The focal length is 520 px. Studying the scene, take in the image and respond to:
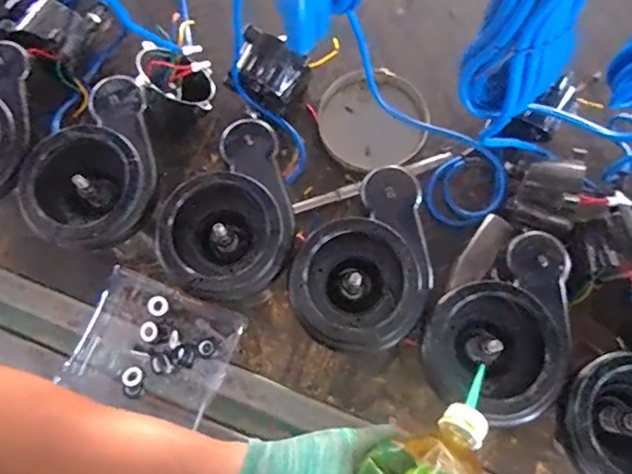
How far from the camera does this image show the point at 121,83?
0.506 meters

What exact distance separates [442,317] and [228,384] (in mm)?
281

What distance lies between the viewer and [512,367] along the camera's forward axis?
0.456m

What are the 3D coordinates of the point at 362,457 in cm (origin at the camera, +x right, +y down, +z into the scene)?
(3.3, 15.7, 37.1)

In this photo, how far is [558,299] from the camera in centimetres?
44.6

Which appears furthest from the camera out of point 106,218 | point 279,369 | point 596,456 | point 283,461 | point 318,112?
point 318,112

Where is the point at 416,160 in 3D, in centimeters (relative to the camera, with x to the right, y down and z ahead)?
(12.9, -9.8, 66.7)

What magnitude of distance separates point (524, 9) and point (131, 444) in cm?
36.1

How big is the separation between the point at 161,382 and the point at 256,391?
0.107 metres

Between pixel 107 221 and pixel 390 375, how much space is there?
1.150 ft

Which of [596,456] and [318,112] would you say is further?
[318,112]

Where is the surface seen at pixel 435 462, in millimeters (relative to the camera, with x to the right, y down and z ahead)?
(81, 153, 354)

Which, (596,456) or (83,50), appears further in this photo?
(83,50)

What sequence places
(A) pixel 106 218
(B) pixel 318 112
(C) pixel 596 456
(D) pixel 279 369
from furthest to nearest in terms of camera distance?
(B) pixel 318 112, (D) pixel 279 369, (A) pixel 106 218, (C) pixel 596 456

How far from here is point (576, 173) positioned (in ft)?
1.884

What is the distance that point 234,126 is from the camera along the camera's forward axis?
0.495m

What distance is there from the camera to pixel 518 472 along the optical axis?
22.59 inches

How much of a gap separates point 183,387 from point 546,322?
38.9 centimetres

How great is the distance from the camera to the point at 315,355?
23.96 inches

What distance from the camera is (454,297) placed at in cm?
44.3

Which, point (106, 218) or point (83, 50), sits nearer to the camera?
point (106, 218)

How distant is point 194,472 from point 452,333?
0.248m

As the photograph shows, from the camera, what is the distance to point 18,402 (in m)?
0.360
